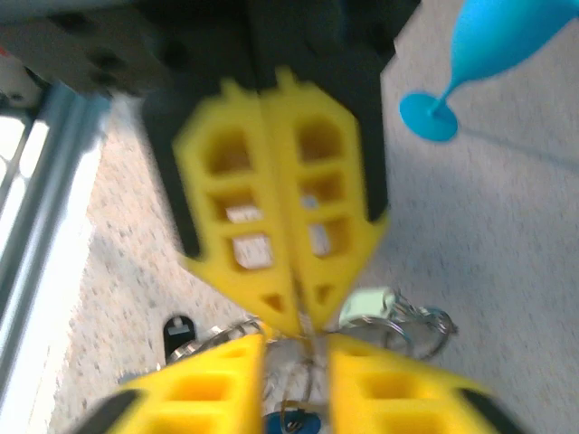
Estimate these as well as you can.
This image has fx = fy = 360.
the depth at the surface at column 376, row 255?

roughly 319 millimeters

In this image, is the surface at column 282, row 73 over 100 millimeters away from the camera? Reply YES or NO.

NO

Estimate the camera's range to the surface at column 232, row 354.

roughly 80 millimeters

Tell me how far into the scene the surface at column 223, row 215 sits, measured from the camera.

roughly 83 millimeters

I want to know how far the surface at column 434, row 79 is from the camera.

roughly 446 millimeters

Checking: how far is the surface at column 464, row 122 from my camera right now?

roughly 422 millimeters

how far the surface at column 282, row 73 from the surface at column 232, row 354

roughly 62 millimeters

